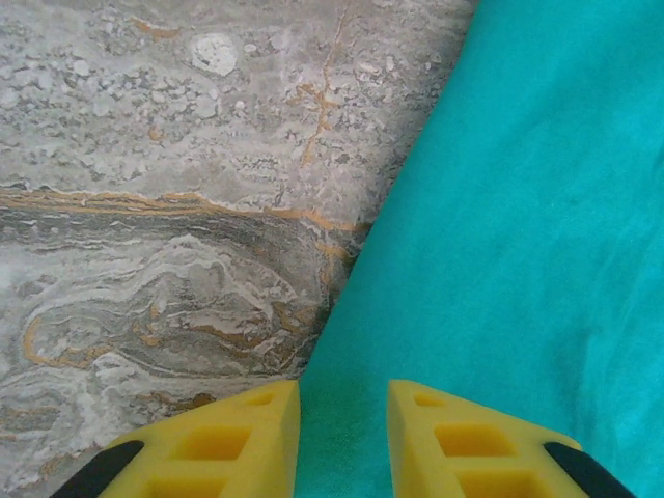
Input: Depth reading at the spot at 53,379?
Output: 8.9 cm
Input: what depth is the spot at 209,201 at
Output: 9.7 cm
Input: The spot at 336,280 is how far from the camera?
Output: 10.4 cm
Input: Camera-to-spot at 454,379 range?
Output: 10.6 cm
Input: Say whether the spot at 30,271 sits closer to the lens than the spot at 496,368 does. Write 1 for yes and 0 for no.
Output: 1
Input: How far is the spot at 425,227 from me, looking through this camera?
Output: 10.3 cm
